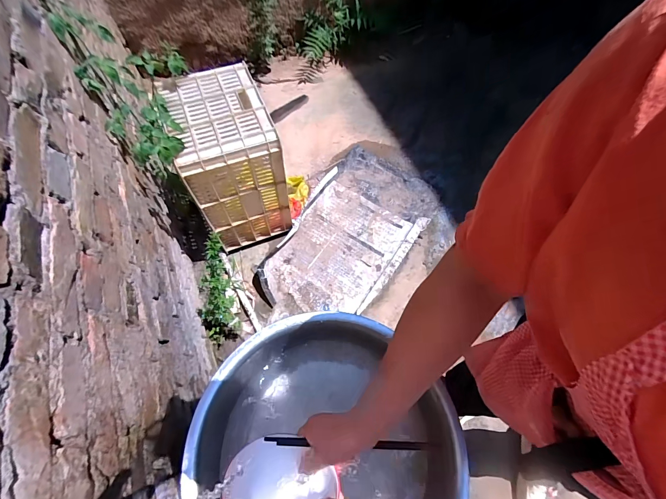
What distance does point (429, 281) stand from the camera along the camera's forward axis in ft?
1.282

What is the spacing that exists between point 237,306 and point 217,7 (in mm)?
1382

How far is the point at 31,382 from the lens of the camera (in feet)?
1.111

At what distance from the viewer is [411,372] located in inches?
15.83

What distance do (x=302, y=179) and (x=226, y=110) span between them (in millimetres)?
578

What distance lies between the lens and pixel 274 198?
1167 millimetres

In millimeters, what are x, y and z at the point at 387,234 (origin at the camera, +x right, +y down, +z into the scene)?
(238, -65, 1411)

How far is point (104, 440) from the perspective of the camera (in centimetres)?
41.3

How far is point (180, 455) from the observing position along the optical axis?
0.602 meters

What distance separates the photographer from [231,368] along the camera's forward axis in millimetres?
632

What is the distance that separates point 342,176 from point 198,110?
725 mm

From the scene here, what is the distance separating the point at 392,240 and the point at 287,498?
3.578 feet

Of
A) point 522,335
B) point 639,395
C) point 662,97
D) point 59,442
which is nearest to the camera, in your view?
point 662,97

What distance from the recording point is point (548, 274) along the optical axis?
26.0 centimetres

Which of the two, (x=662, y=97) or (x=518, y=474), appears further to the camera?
(x=518, y=474)

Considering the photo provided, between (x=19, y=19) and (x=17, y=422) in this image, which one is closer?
(x=17, y=422)

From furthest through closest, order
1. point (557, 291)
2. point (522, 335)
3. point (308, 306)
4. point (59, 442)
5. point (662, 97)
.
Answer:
1. point (308, 306)
2. point (522, 335)
3. point (59, 442)
4. point (557, 291)
5. point (662, 97)

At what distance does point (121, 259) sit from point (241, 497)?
20.12 inches

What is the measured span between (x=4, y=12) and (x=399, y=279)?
124.7 centimetres

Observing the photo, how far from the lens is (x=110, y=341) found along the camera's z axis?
1.687ft

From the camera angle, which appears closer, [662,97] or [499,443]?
[662,97]

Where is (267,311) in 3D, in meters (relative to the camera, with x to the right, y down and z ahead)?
(-0.250, 0.236, 1.237)

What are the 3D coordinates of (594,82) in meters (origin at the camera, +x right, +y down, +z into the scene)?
(0.154, -0.098, 0.191)
